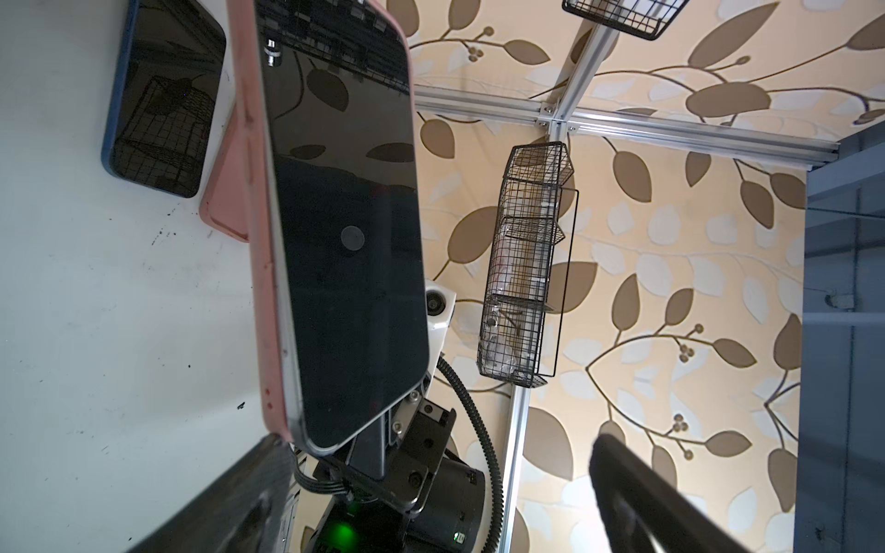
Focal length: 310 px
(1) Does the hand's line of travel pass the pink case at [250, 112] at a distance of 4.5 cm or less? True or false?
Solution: false
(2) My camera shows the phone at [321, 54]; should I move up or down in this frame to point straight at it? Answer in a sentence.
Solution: From the wrist cam's viewpoint, getting the tool on the phone at [321, 54] means going up.
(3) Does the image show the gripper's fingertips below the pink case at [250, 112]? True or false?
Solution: True.
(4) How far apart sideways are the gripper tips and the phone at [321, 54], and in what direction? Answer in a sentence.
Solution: For the fingers to line up with the phone at [321, 54], the hand should shift 4.0 cm to the left.
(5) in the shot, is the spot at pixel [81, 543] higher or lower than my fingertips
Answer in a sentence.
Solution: The spot at pixel [81, 543] is lower in the shot.
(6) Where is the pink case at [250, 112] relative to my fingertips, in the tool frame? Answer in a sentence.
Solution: Move 5.6 cm to the left, 8.8 cm up and 4.2 cm forward.
